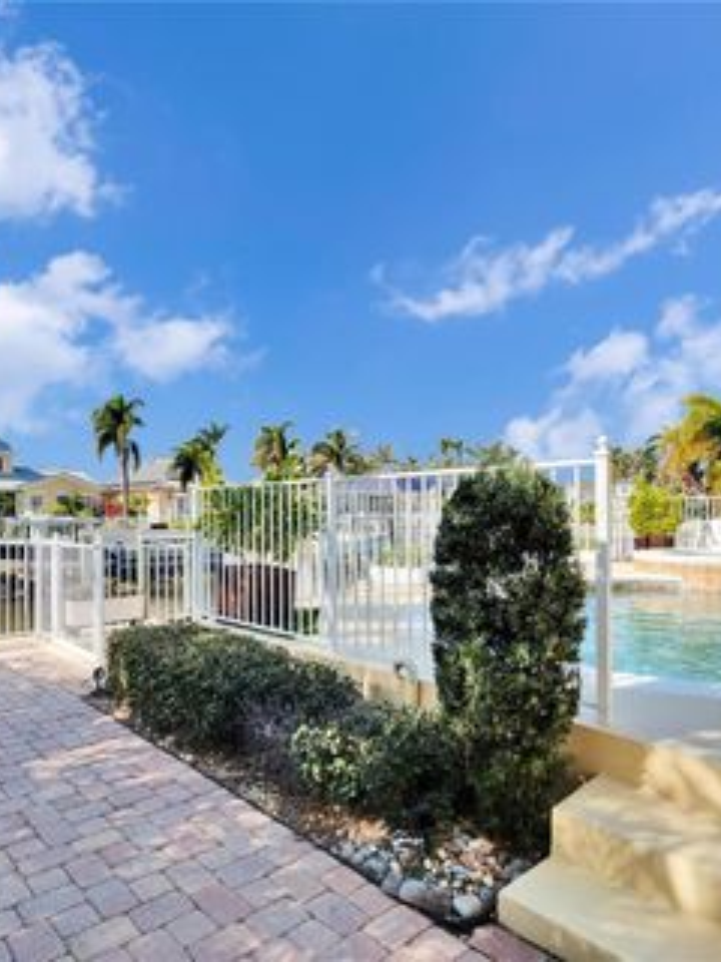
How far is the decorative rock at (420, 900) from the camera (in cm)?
280.3
